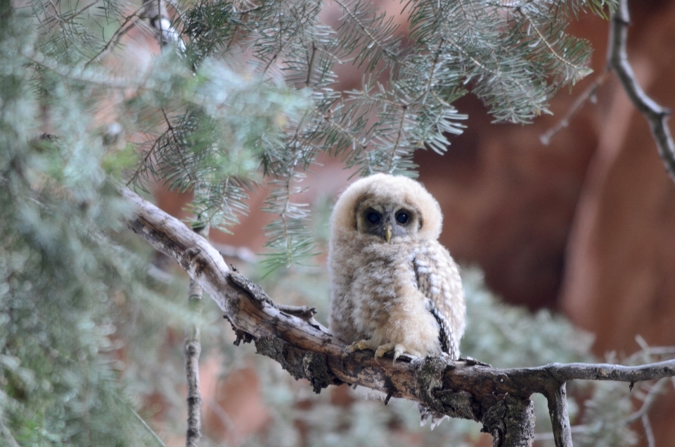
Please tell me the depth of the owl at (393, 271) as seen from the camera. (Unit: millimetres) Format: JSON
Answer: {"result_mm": 1029}
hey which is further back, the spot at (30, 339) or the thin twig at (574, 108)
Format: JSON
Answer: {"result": "thin twig at (574, 108)"}
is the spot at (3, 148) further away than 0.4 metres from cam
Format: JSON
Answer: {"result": true}
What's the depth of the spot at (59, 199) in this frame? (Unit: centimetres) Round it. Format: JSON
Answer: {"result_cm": 76}
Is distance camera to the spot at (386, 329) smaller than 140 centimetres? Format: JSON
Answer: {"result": true}
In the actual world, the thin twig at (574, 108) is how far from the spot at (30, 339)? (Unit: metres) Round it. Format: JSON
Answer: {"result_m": 0.83}
